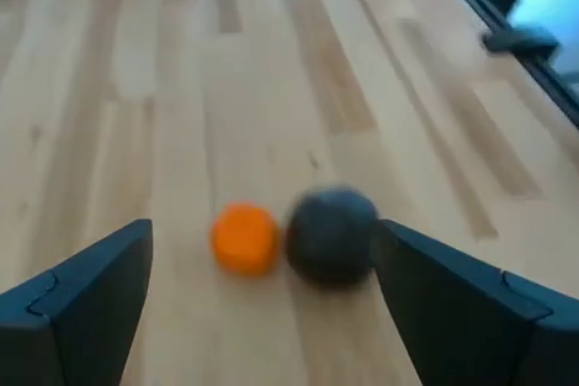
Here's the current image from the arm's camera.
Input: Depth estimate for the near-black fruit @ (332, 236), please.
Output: around 20.6 cm
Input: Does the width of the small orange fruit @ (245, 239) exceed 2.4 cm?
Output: yes
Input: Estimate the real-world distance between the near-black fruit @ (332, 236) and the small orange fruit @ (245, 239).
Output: around 4.9 cm
